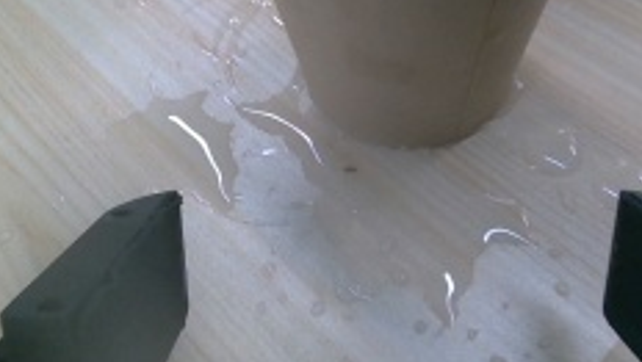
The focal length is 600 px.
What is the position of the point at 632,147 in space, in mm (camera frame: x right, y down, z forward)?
(74, -8, 139)

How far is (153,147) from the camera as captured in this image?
155 millimetres

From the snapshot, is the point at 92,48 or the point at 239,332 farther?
the point at 92,48

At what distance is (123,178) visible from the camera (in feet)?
0.498

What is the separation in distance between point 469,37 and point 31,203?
0.367 ft

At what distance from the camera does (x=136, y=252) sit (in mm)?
81

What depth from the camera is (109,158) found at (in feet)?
0.508

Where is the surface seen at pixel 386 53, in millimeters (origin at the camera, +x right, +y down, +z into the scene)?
(12, -24, 112)

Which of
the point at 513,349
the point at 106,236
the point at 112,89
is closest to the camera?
the point at 106,236

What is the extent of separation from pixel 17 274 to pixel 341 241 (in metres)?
0.076

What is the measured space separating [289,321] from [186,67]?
0.078 m

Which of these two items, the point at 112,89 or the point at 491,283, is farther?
the point at 112,89

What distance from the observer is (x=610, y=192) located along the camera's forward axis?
13.4 cm

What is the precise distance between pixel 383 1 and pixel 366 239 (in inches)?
2.24

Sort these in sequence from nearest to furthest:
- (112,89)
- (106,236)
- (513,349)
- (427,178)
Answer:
1. (106,236)
2. (513,349)
3. (427,178)
4. (112,89)

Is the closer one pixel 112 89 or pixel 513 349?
pixel 513 349

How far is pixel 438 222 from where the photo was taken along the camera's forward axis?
0.446 feet

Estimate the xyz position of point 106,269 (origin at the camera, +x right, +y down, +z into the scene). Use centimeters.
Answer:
(-2.6, 1.1, 7.3)

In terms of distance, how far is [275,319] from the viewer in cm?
13.0

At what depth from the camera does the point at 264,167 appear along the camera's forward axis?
148 millimetres

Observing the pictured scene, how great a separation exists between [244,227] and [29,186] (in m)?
0.058

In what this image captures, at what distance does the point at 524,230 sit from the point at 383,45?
5.5 centimetres

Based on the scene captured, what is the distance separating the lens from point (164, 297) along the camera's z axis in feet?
0.294
